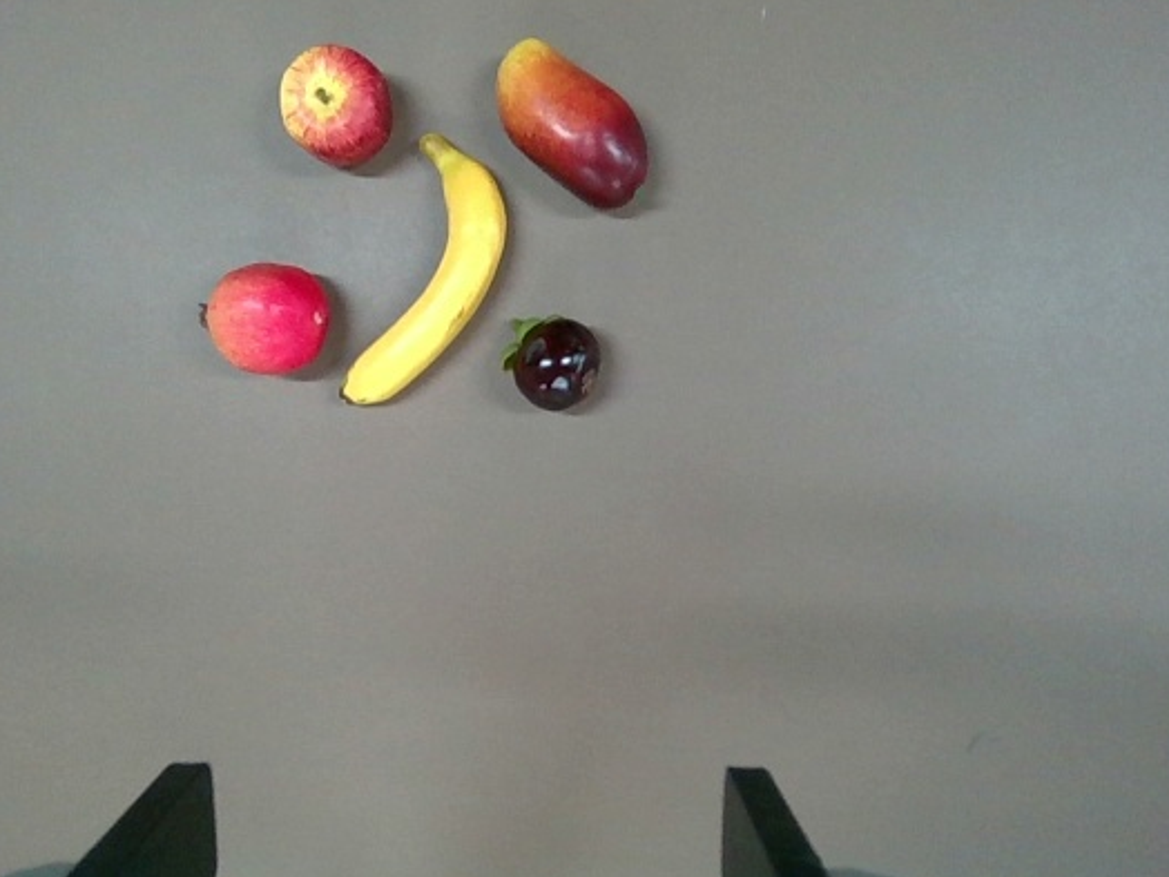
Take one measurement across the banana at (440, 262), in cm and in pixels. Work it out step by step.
Actual size ≈ 16.3 cm
Edge pixels: (400, 392), (473, 160)
Size in the image = √((473 - 400)² + (392 - 160)²) = 243 px
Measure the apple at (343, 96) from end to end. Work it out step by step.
Actual size ≈ 6.9 cm
Edge pixels: (298, 142), (376, 65)
Size in the image = √((376 - 298)² + (142 - 65)²) = 110 px
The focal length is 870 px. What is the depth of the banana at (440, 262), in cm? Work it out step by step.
Distance = focal length × actual size / size in the image = 870 × 16.3 / 243 = 58.4 cm
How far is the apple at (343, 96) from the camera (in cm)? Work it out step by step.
Distance = focal length × actual size / size in the image = 870 × 6.9 / 110 = 54.6 cm
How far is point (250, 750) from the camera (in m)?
0.68
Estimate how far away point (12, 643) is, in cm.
68.5
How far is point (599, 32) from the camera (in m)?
0.58
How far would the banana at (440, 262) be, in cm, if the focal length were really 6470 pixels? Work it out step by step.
Distance = focal length × actual size / size in the image = 6470 × 16.3 / 243 = 434.0 cm
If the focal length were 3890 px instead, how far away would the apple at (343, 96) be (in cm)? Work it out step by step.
Distance = focal length × actual size / size in the image = 3890 × 6.9 / 110 = 244.0 cm
